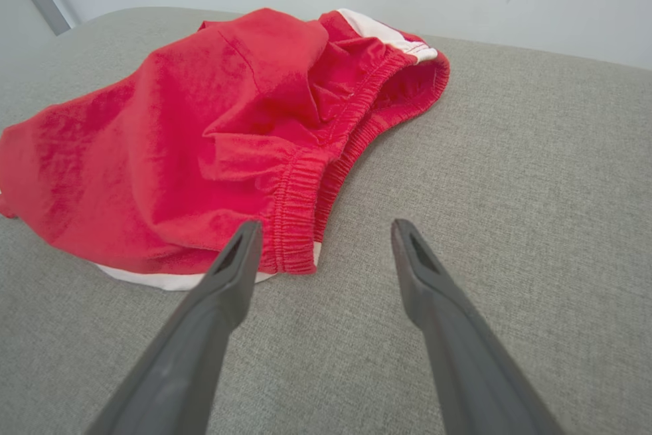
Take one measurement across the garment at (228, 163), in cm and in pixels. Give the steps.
True size ≈ 25.0 cm
Opposite edges: (65, 251), (437, 51)
Size in the image = √((437 - 65)² + (251 - 51)²) = 422 px
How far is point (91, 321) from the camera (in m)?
0.168
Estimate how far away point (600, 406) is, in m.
0.120
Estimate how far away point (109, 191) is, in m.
0.183
